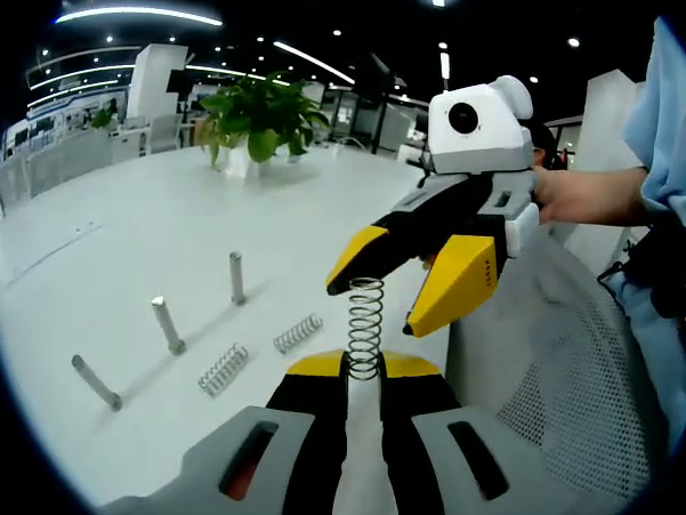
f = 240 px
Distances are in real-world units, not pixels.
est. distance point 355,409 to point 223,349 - 12cm
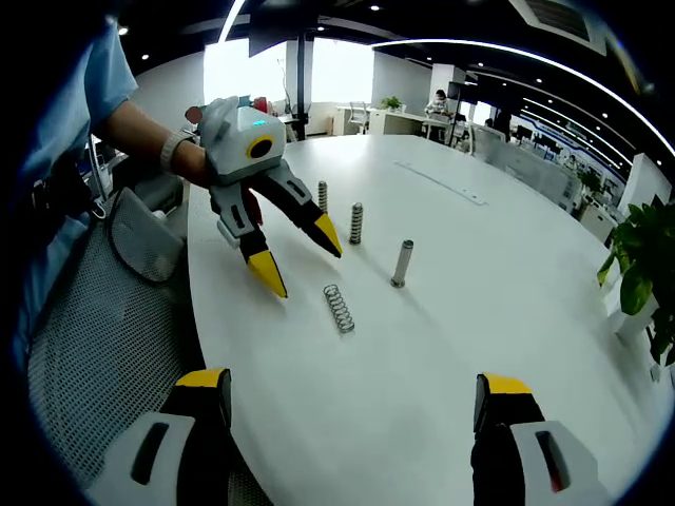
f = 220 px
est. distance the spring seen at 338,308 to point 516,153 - 112cm
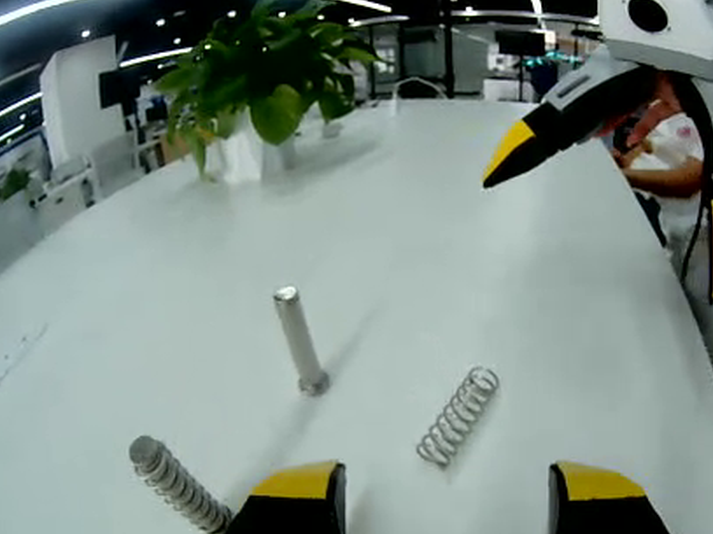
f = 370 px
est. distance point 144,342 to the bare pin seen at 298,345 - 16cm
